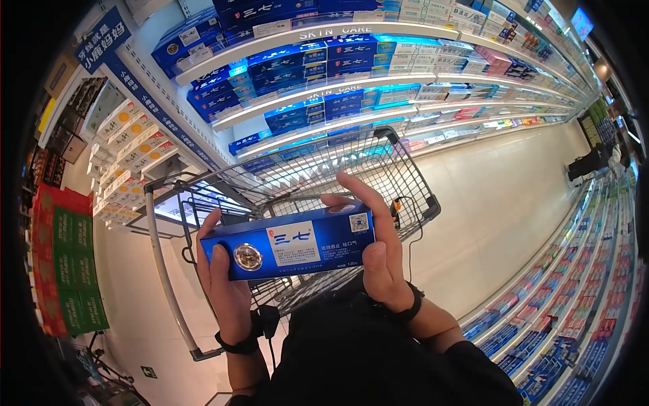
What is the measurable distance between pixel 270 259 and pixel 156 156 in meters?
0.603

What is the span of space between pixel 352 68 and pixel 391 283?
25.61 inches

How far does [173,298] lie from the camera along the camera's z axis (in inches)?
14.39

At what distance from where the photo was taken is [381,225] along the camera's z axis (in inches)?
7.35

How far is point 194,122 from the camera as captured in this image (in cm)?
47.4

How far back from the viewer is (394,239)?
19.1cm

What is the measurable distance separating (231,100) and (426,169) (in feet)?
4.862

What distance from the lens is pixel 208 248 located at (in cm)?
19.5

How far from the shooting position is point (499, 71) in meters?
0.644

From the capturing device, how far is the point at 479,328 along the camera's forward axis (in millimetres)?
981

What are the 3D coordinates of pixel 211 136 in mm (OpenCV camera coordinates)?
(-420, -250, 586)

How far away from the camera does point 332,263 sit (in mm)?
199

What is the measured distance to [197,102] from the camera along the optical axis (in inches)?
18.27

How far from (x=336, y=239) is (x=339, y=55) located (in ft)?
1.884

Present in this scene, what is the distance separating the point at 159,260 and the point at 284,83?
24.29 inches

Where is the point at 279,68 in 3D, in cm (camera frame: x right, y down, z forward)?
(-15.7, -40.5, 48.1)

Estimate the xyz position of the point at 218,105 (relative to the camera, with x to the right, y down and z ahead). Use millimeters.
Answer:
(-366, -329, 521)

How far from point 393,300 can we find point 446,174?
5.144 feet
